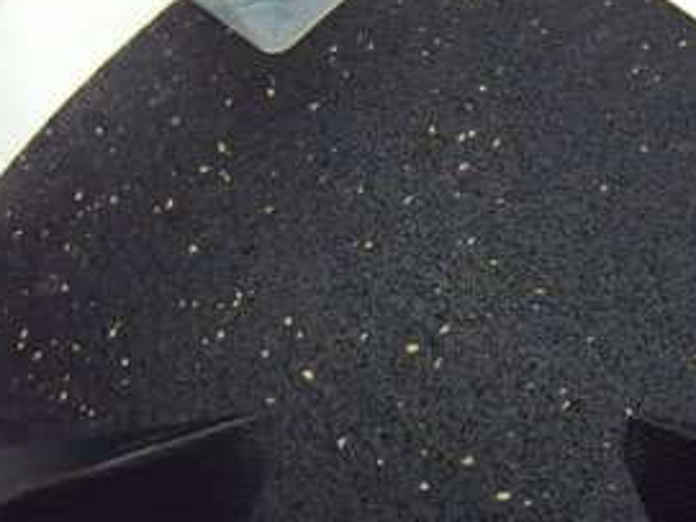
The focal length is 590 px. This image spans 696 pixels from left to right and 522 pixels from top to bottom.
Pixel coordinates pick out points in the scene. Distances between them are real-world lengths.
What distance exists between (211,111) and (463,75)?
0.567 ft

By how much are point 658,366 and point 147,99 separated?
1.275 ft

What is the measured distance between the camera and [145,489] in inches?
2.68

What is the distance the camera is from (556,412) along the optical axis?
279 millimetres

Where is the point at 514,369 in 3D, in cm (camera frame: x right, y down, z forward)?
(8.6, 5.6, 29.1)

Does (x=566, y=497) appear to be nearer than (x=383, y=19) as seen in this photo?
Yes

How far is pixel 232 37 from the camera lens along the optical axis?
415 mm

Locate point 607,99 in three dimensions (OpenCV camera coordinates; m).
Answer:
(0.159, -0.103, 0.329)

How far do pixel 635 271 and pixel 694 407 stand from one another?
83 mm

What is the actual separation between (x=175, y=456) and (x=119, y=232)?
0.34 metres

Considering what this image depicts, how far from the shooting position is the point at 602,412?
0.895 feet

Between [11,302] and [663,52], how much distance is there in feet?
1.62

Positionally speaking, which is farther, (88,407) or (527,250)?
(88,407)

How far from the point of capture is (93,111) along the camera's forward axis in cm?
42.4

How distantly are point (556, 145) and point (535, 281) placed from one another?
0.09 meters

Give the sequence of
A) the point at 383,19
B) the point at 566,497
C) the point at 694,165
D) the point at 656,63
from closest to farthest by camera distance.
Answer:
the point at 566,497, the point at 694,165, the point at 656,63, the point at 383,19

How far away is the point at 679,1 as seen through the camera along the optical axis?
356 millimetres

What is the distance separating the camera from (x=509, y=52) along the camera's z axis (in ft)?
1.17

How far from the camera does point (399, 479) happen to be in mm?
287

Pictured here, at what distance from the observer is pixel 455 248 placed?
0.32 metres

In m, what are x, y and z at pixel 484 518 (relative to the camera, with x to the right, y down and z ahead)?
(0.065, 0.131, 0.270)

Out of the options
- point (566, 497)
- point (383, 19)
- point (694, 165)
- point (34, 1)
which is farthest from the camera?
point (34, 1)

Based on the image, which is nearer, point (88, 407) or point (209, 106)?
point (88, 407)
